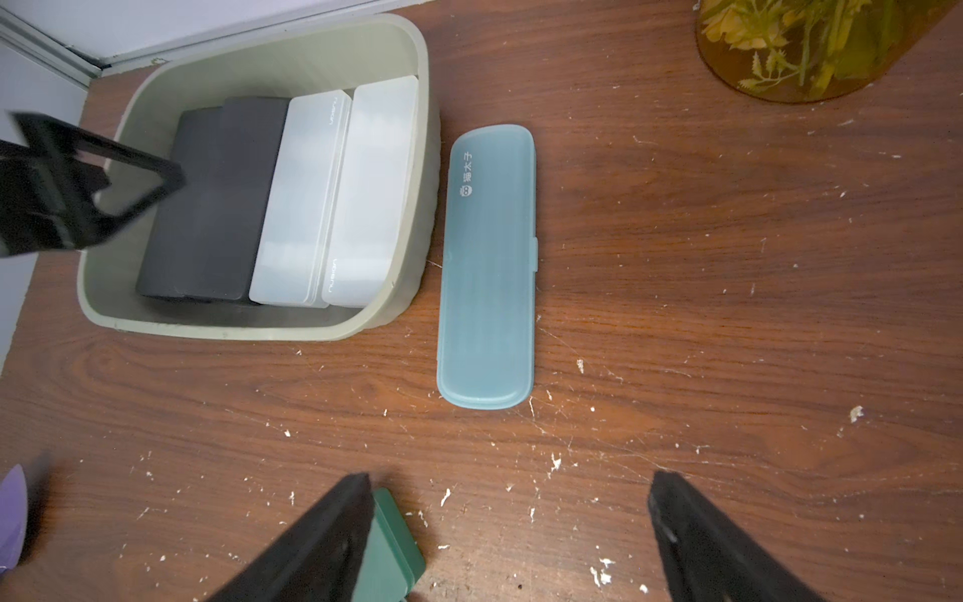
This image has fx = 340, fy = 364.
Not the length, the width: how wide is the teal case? Something like 7.6cm.
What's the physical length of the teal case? Somewhere around 21.8cm.
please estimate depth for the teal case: Roughly 26.7cm from the viewpoint.
